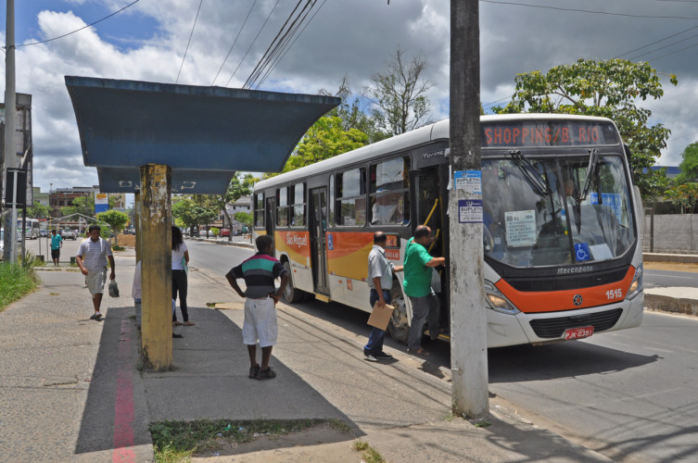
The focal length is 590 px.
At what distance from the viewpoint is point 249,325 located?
246 inches

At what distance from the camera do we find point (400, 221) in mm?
8234

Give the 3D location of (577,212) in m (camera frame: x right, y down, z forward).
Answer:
(2.70, -0.22, 6.98)

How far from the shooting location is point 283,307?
1291cm

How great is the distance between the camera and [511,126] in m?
7.02

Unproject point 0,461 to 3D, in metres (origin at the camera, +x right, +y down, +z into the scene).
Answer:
(-2.34, 1.55, 3.98)

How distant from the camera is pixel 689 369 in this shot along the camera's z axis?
6898mm

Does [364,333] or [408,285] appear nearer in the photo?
[408,285]

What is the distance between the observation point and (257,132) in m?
7.38

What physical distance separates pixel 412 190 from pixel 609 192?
244 cm

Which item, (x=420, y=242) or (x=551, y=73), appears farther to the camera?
(x=551, y=73)

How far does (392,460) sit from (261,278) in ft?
8.33

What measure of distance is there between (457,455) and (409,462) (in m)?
0.39

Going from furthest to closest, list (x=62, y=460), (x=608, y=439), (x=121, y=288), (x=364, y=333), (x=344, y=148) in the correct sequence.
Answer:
(x=344, y=148)
(x=121, y=288)
(x=364, y=333)
(x=608, y=439)
(x=62, y=460)

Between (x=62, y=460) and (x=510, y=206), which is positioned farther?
(x=510, y=206)

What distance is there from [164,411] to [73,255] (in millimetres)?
31184

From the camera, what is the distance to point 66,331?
8828 millimetres

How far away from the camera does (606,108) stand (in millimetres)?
13508

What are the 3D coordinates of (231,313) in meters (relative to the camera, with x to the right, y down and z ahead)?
(-2.27, 1.58, 11.41)

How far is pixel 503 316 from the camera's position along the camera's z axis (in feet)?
21.5

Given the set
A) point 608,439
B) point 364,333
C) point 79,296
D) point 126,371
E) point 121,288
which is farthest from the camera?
point 121,288

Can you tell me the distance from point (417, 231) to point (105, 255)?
570 cm

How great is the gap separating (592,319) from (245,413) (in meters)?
4.13
